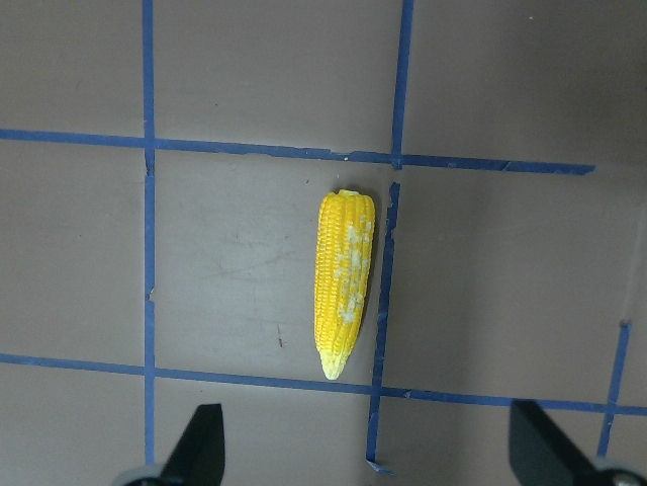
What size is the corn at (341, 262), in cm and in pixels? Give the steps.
True size ≈ 18.6 cm
Edges: (329, 379), (349, 190)
Size in pixels = √((349 - 329)² + (379 - 190)²) = 190 px
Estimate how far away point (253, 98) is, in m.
0.446
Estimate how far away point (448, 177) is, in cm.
45.0
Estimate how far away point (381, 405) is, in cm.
49.9
